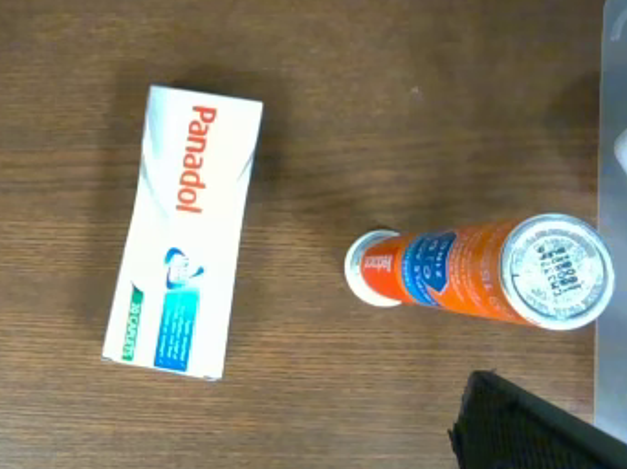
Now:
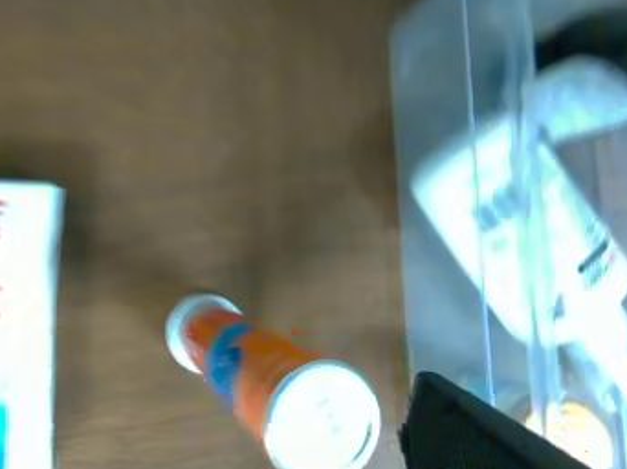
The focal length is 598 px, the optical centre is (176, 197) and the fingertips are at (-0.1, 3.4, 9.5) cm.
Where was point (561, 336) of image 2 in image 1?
out of view
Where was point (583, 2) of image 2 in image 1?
out of view
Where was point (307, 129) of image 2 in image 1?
[504, 87]
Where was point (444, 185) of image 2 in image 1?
out of view
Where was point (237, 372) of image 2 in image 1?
[449, 251]
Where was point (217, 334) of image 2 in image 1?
[412, 240]
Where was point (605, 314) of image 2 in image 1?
out of view
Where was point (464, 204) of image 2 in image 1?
out of view
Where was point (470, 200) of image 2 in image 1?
out of view
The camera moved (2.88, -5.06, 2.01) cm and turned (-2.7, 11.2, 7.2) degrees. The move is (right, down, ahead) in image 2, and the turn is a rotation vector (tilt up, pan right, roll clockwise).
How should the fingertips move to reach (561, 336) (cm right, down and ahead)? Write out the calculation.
Same point in image 1: out of view, so can't triangulate
Estimated depth ≈ 25.9 cm
Right of the camera ≈ 16.9 cm
Down from the camera ≈ 6.1 cm
From the fingertips = (right, down, depth) - fingertips = (16.9, 6.1, 25.9) - (-0.1, 3.4, 9.5) = (17.0, 2.7, 16.4) cm
Between the fingers? no
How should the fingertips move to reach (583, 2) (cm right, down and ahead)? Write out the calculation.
Same point in image 1: out of view, so can't triangulate
Estimated depth ≈ 24.4 cm
Right of the camera ≈ 16.9 cm
Down from the camera ≈ -8.1 cm
From the fingertips = (right, down, depth) - fingertips = (16.9, -8.1, 24.4) - (-0.1, 3.4, 9.5) = (17.0, -11.5, 14.9) cm
Between the fingers? no
